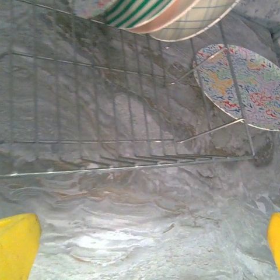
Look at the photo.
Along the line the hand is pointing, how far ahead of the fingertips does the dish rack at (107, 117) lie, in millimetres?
~257 mm

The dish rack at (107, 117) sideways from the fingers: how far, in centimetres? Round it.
Left: 7 cm

